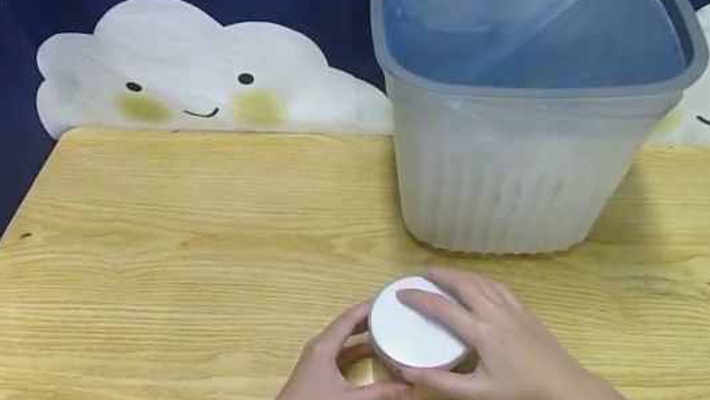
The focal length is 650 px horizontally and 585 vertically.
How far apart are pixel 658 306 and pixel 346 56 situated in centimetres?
42.3

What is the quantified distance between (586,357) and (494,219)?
0.543 ft

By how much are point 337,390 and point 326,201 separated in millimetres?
262

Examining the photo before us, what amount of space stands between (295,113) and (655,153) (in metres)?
0.432

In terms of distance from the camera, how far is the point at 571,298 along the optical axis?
66.4 cm

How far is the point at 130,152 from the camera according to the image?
2.663ft

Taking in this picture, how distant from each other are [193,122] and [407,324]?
43.5 cm

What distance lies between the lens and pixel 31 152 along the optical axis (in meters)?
0.784

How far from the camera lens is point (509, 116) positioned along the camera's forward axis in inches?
17.91

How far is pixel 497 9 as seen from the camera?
0.641 meters

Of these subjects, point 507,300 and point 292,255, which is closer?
point 507,300

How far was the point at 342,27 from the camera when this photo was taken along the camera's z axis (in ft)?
2.210

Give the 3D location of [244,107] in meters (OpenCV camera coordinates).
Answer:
(-0.135, -0.125, 0.783)

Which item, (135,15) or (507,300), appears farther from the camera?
(135,15)

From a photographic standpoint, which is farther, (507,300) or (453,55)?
(453,55)

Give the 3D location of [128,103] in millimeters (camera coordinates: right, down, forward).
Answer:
(-275, -128, 772)

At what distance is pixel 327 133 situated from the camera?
0.816m

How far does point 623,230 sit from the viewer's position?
2.309ft

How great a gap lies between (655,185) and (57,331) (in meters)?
0.653

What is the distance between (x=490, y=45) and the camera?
2.182ft

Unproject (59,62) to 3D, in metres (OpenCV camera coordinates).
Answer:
(-0.345, -0.176, 0.735)
